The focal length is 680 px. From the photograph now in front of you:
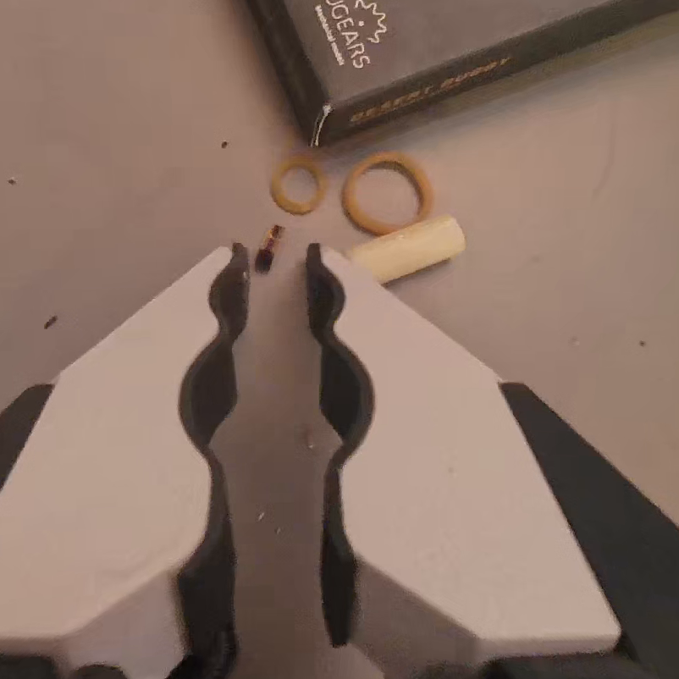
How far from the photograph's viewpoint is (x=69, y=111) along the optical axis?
15.1 centimetres

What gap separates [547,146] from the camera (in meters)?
0.168

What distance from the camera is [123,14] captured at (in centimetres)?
15.6

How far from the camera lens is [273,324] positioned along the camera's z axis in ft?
0.502

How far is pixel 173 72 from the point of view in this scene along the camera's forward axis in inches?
6.15

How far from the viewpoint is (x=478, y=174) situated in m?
0.164

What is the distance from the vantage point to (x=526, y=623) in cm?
6.8

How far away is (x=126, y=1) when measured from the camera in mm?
156

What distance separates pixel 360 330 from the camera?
0.106m
